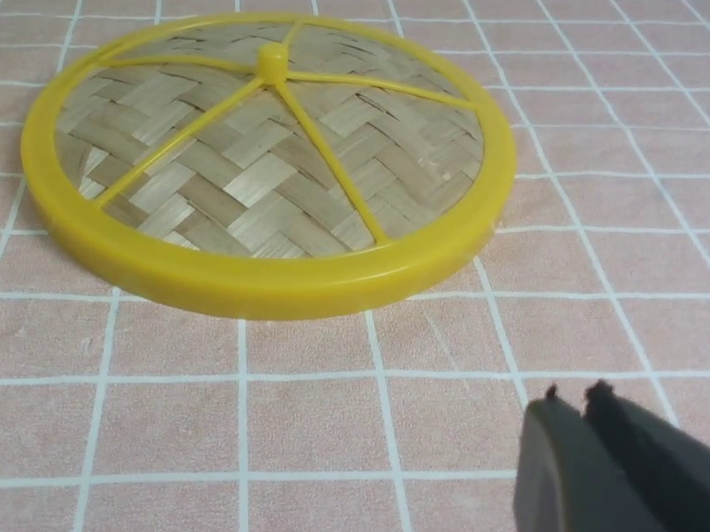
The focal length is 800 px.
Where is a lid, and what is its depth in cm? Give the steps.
Position in the image: (272, 143)
Opposite edges: (24, 155), (512, 177)
Size in pixels = √((512 - 24)² + (177 - 155)²) = 488 px
Actual size ≈ 20.7 cm
Depth = focal length × actual size / size in pixels = 800 × 20.7 / 488 = 33.9 cm
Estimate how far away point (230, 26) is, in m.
0.430
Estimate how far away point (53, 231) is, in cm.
32.6
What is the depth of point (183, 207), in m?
0.312
